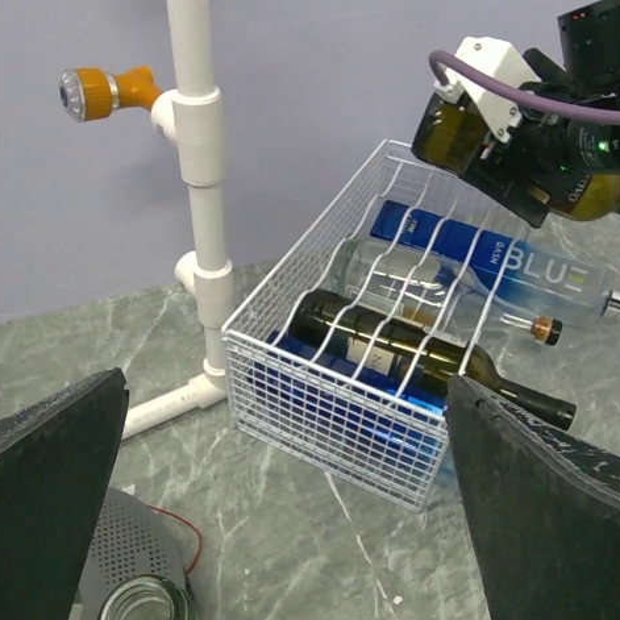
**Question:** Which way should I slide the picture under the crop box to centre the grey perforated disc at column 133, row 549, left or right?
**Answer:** Right.

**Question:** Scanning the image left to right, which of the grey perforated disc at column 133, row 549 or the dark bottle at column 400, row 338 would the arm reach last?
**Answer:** The dark bottle.

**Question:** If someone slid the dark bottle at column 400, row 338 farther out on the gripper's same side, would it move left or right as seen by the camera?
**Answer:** Right.

